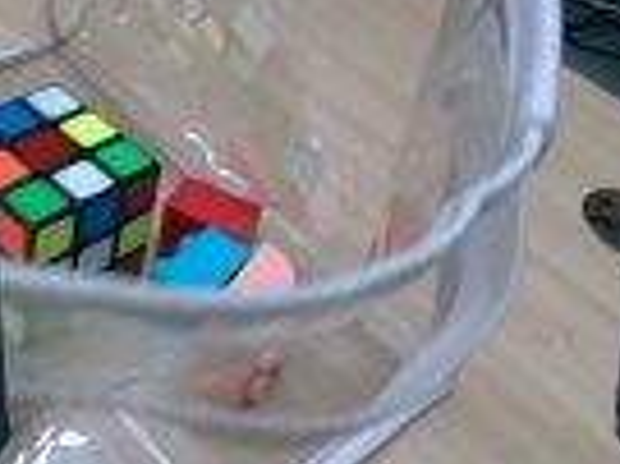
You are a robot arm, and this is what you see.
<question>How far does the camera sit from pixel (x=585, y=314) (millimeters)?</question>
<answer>roughly 410 millimeters</answer>
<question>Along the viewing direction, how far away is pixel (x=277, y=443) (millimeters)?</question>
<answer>roughly 328 millimeters</answer>
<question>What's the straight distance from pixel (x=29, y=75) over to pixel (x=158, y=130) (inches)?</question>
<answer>roughly 2.6 inches</answer>
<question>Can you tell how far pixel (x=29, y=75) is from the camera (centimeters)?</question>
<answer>roughly 43.7 centimeters</answer>
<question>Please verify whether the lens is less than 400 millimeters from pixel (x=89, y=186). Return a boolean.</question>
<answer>true</answer>
